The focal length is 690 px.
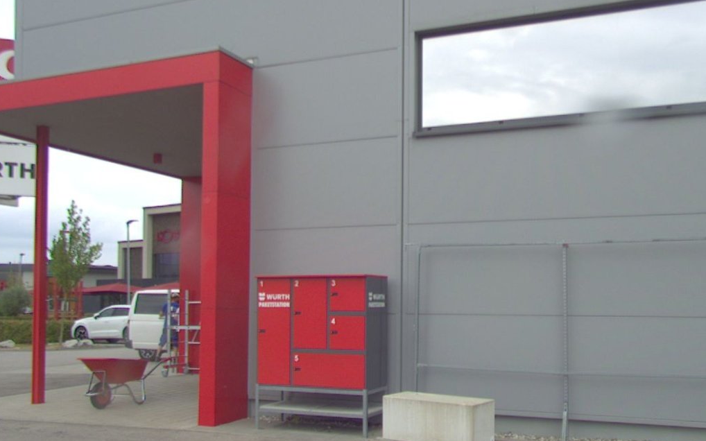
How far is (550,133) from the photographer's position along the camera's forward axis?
284 inches

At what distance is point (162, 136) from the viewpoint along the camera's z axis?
11.4 m

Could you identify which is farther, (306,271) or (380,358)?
(306,271)

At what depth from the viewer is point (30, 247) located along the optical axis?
35.4ft

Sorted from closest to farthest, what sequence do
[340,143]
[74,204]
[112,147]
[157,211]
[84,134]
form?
[340,143] → [84,134] → [112,147] → [74,204] → [157,211]

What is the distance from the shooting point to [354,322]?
23.9ft

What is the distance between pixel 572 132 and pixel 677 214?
1.35 metres

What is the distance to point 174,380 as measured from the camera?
13.8m

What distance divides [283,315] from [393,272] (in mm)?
1317

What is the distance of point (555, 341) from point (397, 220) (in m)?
2.23

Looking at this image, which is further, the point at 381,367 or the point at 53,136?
the point at 53,136

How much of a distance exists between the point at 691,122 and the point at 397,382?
405 cm

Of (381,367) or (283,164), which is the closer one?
(381,367)

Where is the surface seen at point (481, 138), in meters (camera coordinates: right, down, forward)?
(1.41, -0.87, 7.53)

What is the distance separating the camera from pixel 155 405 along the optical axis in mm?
10258

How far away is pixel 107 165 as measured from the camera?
1330cm

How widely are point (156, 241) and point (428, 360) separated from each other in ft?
173

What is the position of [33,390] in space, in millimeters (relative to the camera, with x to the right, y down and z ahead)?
(-5567, 2932, 12584)

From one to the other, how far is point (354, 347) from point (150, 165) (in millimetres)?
7765

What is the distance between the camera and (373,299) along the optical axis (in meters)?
7.52

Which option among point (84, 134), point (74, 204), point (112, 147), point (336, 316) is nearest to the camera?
point (336, 316)

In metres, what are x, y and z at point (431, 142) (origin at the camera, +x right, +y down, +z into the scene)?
(0.90, -0.84, 7.81)

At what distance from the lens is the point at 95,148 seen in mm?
12347
